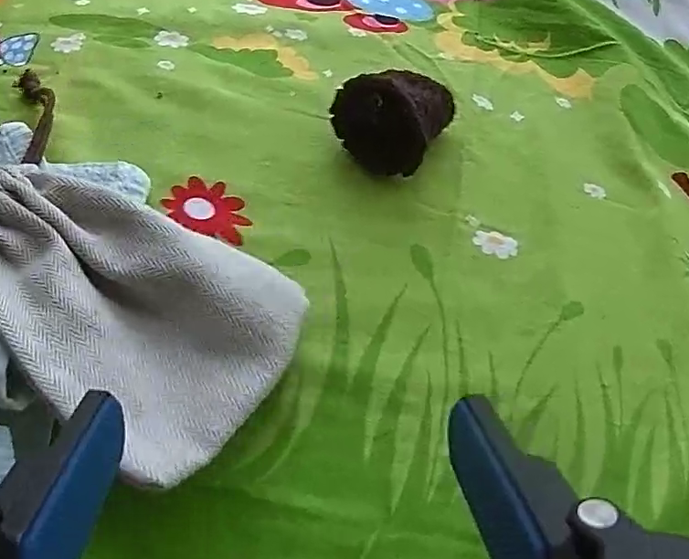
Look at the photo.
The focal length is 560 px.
1. Which has the larger depth value, the spot at pixel (x=132, y=339) or the spot at pixel (x=355, y=41)? Tell me briefly.
Looks like the spot at pixel (x=355, y=41).
2. Could you figure out which of the spot at pixel (x=556, y=428) and the spot at pixel (x=656, y=243) is farther away? Tell me briefly.
The spot at pixel (x=656, y=243).
3. Answer this for the image: the spot at pixel (x=546, y=184) closer to the camera than the spot at pixel (x=652, y=59)?
yes
4. Looking at this photo, what's the depth of the spot at pixel (x=459, y=142)? Answer in a sentence.
The depth is 27.3 centimetres.
5. Length of the straight line joining the spot at pixel (x=652, y=59) and the spot at pixel (x=546, y=184)? Tell me briefly.
17.4 centimetres or so.
6. How far does the spot at pixel (x=132, y=339) sit from the spot at pixel (x=355, y=41)? Answer in a sentence.
I get 22.3 centimetres.
7. So how far is the spot at pixel (x=556, y=428) from the spot at pixel (x=656, y=243)? Tell me briefly.
Around 12.3 centimetres.
